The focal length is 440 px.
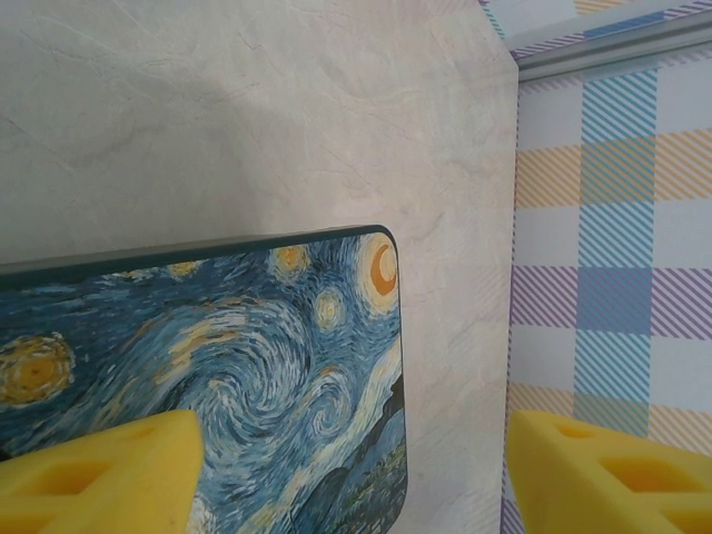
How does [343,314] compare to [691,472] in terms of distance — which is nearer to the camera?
[691,472]

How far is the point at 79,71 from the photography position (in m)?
0.150

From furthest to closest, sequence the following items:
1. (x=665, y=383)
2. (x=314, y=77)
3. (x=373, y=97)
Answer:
(x=665, y=383) > (x=373, y=97) > (x=314, y=77)

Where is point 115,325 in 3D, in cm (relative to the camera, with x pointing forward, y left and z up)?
(9.0, 4.9, -1.2)

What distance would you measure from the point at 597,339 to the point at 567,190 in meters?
0.216

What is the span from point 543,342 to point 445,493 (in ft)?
1.006

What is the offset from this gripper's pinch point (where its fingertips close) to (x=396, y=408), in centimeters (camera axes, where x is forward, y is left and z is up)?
(8.8, -1.9, -2.3)

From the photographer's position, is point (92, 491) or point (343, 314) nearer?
point (92, 491)

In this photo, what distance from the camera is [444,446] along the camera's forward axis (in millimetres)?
422

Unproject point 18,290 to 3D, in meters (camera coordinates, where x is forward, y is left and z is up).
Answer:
(0.077, 0.059, -0.004)

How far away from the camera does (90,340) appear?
0.285 feet

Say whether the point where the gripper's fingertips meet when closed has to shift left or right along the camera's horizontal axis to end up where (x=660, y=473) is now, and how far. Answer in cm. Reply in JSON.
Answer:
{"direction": "right", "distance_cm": 4.8}

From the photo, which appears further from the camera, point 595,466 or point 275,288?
point 275,288

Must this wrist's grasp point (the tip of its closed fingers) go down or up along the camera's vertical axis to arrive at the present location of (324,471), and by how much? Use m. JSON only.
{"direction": "down", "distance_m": 0.032}

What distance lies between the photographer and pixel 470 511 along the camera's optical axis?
48.8 cm

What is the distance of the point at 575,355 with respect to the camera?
2.015 feet

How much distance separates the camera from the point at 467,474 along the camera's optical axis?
482 mm

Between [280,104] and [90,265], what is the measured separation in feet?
0.551

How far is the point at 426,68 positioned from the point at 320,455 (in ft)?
1.101

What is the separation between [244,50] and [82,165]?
9.9cm

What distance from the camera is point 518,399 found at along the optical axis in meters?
0.653

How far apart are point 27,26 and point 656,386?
2.275 ft

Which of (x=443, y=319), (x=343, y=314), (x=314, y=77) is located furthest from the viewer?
(x=443, y=319)

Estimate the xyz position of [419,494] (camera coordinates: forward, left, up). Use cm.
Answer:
(38.2, -6.2, -19.9)

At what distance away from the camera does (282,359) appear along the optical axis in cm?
12.7

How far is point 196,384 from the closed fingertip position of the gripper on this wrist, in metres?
0.041

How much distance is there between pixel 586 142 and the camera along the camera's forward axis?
24.43 inches
